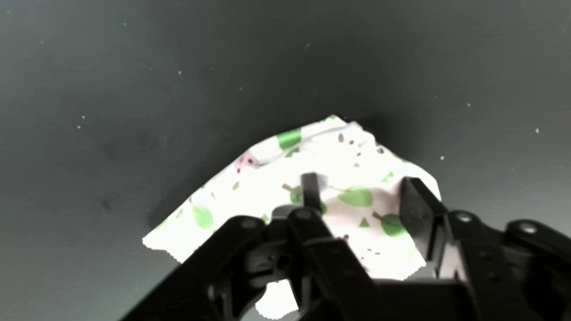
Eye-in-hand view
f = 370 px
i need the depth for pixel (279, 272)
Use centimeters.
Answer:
12.1 centimeters, roughly.
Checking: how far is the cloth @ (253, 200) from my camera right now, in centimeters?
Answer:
Around 17.9 centimeters.
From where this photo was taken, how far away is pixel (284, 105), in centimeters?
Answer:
I'd say 18.0 centimeters.
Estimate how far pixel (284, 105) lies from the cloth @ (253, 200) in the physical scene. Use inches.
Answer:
Around 1.9 inches, point to point.
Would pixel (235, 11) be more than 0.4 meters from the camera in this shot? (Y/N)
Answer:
N
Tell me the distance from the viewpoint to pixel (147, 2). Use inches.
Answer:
6.2 inches or so.
